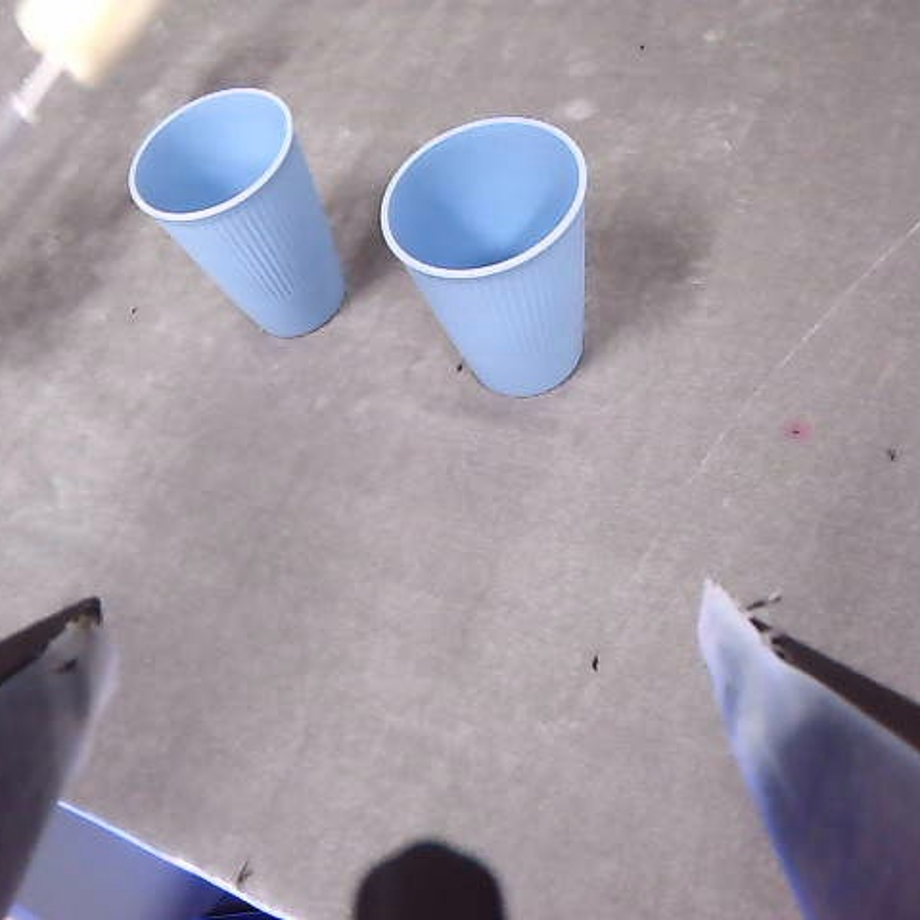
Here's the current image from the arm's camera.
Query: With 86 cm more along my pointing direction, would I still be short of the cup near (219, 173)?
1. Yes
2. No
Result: 2
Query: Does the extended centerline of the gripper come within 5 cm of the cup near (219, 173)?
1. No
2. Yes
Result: 1
